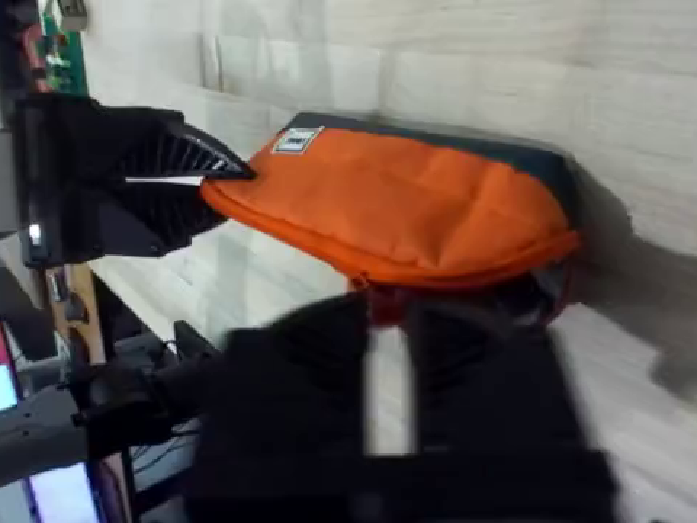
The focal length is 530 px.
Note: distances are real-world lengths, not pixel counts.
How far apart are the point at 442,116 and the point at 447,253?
0.107 meters

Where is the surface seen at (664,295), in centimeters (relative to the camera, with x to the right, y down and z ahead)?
(13.4, 1.5, 21.8)

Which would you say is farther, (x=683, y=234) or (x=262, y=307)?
(x=262, y=307)

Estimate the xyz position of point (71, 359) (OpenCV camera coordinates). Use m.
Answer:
(-1.009, 0.359, 2.021)

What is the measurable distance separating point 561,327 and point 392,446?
0.188 meters

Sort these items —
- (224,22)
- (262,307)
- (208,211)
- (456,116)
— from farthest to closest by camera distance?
1. (262,307)
2. (224,22)
3. (208,211)
4. (456,116)

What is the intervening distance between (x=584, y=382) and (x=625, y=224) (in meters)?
0.084

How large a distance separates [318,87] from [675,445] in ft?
0.963

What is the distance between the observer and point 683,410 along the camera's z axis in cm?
22.4

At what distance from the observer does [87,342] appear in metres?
1.794

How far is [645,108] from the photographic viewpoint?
20.6cm

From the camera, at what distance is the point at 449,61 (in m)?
0.275

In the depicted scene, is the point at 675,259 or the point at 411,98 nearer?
the point at 675,259

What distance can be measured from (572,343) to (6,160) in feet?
1.043

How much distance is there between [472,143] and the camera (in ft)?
0.820

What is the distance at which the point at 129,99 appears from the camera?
0.642 metres

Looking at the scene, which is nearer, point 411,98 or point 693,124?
point 693,124

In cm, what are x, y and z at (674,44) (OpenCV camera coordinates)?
(12.4, -8.3, 19.3)

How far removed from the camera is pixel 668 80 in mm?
197

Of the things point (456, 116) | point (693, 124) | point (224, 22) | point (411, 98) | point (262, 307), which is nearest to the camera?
point (693, 124)

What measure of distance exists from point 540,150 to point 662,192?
0.054 m

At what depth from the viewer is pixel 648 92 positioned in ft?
0.668

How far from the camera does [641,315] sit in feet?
0.748
